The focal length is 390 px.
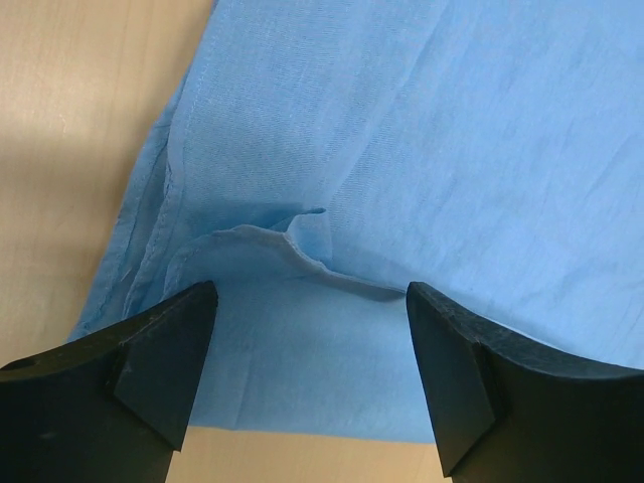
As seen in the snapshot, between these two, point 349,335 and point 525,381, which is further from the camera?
point 349,335

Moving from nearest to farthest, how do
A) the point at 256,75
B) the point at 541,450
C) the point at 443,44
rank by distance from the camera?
the point at 541,450
the point at 256,75
the point at 443,44

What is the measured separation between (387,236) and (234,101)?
0.277ft

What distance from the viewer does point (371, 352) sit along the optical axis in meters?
0.189

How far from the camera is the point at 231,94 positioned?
138 mm

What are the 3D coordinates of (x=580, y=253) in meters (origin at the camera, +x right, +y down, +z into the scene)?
(0.163, 0.004, 0.250)

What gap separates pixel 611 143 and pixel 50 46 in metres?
0.290

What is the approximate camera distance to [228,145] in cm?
13.7

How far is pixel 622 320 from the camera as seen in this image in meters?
0.286

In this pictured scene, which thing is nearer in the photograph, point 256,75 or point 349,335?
point 256,75

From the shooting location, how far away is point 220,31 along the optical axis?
0.134 metres

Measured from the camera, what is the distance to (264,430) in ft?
0.564

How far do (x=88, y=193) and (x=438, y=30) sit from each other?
0.155 m

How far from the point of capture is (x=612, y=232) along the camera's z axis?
26.0 cm

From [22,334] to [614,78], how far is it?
31.9 centimetres

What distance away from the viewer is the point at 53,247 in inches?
4.95

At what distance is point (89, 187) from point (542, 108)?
220 millimetres

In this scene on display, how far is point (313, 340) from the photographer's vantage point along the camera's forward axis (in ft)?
0.555

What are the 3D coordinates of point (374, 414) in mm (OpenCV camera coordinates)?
(25, 84, 197)

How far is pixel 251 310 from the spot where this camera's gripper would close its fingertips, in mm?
25

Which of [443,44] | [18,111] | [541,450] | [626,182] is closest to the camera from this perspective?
[541,450]

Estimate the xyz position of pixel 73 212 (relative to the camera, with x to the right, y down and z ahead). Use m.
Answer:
(-0.081, -0.011, 0.126)

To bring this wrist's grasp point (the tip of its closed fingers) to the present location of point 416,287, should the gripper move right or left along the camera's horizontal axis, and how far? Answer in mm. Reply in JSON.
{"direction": "right", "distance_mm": 38}

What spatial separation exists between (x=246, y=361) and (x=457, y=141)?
140 mm

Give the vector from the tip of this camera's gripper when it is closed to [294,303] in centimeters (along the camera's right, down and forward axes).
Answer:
(-0.7, 0.7, 1.2)

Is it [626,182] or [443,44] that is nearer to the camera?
[443,44]

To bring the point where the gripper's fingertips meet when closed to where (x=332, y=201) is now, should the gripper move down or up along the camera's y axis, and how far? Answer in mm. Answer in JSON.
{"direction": "up", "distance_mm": 34}
